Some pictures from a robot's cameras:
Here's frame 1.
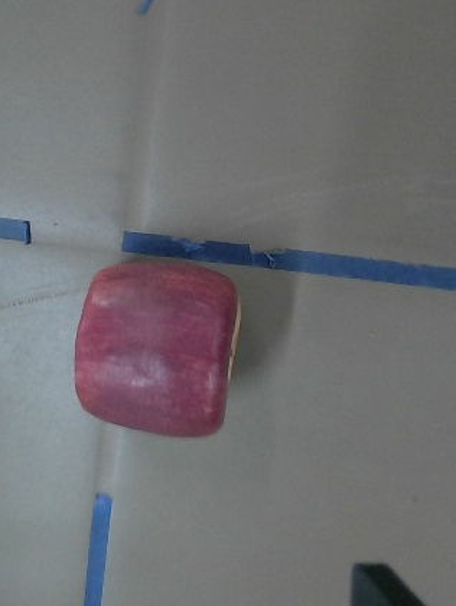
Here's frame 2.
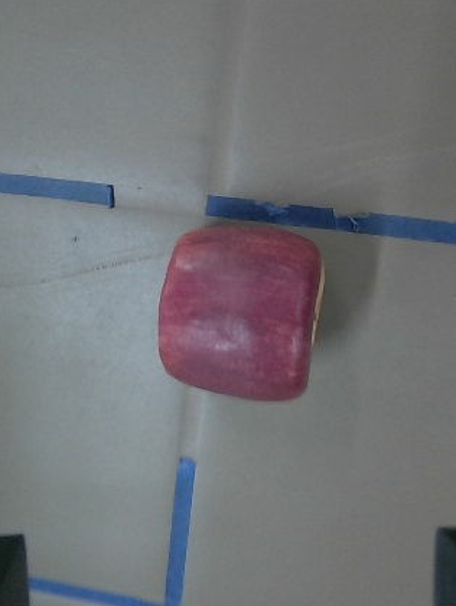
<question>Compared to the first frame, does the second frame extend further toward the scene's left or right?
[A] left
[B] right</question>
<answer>A</answer>
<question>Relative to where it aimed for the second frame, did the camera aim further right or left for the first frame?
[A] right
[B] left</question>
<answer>A</answer>
